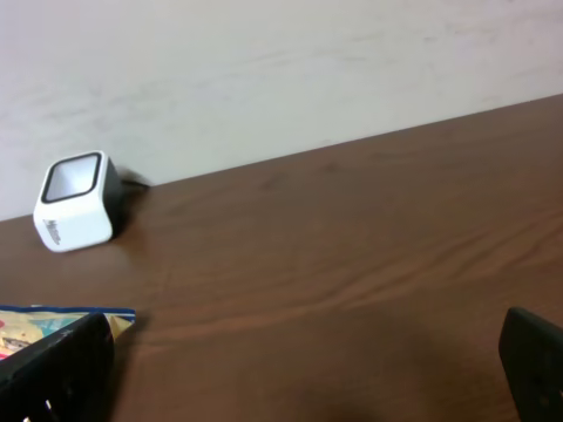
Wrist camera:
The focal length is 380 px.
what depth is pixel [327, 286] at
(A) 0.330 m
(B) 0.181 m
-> (A)
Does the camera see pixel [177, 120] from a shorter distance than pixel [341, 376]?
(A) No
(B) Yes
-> (A)
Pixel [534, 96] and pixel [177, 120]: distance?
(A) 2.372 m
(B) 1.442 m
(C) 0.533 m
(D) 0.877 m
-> (C)
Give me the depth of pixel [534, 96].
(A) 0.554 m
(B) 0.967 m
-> (A)
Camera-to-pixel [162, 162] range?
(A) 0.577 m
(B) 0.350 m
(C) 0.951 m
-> (A)
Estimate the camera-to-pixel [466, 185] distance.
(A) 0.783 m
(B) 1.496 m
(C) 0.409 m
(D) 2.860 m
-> (C)
